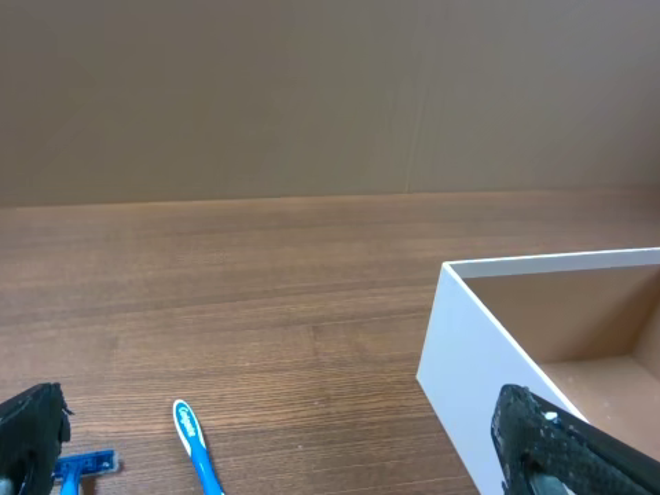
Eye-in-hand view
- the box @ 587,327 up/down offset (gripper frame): down: 12.7 centimetres
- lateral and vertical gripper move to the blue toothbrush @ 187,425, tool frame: left: 5.9 centimetres; down: 15.3 centimetres
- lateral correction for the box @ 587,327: right: 23.1 centimetres
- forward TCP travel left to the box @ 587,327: 20.3 centimetres
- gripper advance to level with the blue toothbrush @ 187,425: 13.4 centimetres
